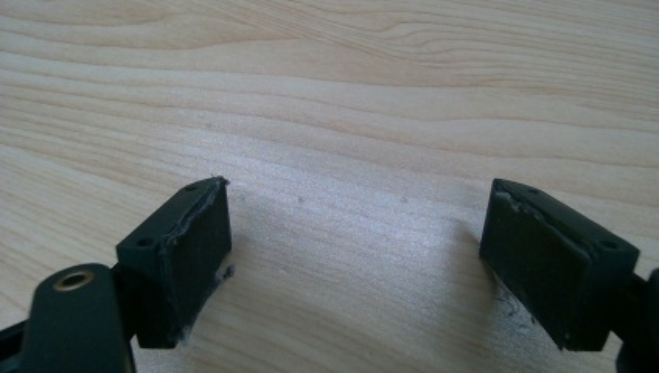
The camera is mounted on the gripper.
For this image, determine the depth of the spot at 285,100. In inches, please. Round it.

about 5 inches

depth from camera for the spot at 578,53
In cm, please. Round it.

about 14 centimetres

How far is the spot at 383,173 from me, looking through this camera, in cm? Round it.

about 11 centimetres

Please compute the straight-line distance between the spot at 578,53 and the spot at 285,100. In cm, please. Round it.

about 12 centimetres

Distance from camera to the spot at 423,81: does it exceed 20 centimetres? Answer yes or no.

no

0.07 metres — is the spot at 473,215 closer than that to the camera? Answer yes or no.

no

